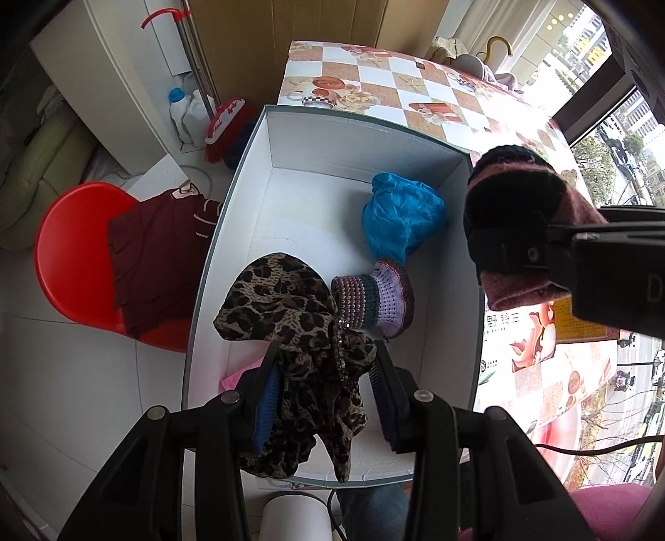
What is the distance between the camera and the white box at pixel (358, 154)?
244 millimetres
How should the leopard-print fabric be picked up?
Pinch a fold and lift gently
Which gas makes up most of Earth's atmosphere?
Nitrogen
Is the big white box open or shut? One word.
Open
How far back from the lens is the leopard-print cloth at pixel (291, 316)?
91 millimetres
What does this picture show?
Black gripper jaws reach over a white box holding leopard-print fabric, a knitted item and a bright blue bundle, with a red chair and a checked tablecloth nearby.
